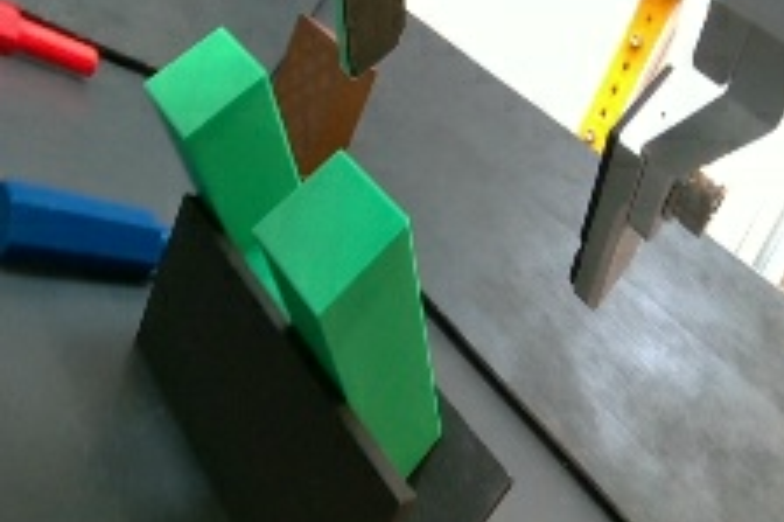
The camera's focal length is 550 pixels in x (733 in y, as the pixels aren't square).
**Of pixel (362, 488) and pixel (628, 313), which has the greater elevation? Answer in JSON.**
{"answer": "pixel (628, 313)"}

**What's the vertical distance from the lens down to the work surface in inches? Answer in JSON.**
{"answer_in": 4.8}

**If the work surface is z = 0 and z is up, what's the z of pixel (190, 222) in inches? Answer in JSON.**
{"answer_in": 1.8}

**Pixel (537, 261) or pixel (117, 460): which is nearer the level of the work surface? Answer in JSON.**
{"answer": "pixel (117, 460)"}

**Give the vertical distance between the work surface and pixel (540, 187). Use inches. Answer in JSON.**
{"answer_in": 4.0}

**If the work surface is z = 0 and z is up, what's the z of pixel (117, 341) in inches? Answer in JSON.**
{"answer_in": 0.0}

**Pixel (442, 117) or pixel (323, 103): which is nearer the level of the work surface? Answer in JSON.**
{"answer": "pixel (323, 103)"}

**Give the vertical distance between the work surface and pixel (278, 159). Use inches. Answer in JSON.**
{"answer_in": 2.9}

